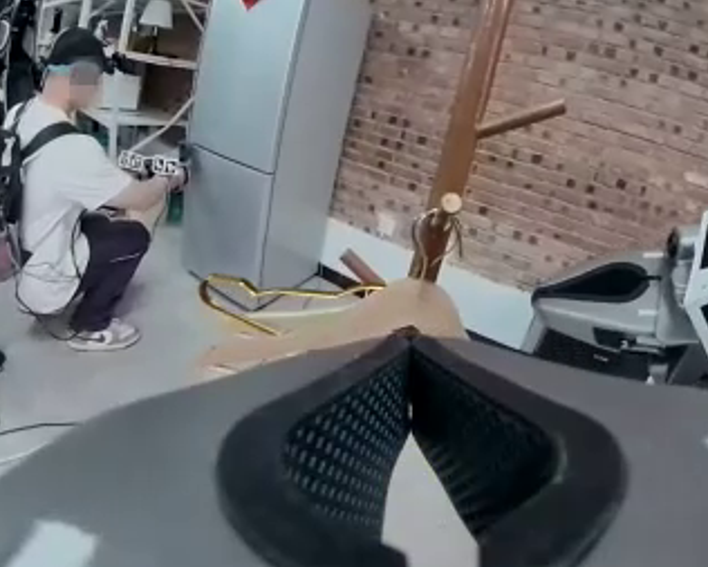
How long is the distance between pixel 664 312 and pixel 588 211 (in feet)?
4.340

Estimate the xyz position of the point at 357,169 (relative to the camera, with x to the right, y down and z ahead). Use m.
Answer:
(0.008, -0.580, 1.683)

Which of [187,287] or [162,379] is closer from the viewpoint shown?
[162,379]

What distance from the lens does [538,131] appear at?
1179 millimetres

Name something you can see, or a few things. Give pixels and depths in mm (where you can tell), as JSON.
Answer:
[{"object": "grey cabinet", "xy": [258, 149], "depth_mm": 1227}, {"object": "person", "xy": [68, 216]}]

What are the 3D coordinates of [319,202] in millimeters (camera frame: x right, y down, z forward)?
(-181, -397, 1690)

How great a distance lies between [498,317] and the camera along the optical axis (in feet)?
5.242

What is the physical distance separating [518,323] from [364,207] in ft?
3.176

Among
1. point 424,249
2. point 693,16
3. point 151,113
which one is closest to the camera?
point 424,249

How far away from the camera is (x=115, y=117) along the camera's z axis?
1.664m

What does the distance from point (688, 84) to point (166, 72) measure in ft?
10.620

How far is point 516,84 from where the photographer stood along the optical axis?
3.746 ft

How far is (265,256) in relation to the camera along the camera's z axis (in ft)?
4.860

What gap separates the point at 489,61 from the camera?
24.9cm

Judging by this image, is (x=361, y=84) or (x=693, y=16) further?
(x=361, y=84)

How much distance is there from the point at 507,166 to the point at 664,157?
26.58 inches

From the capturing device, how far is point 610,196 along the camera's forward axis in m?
1.136

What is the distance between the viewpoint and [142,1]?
149.1cm
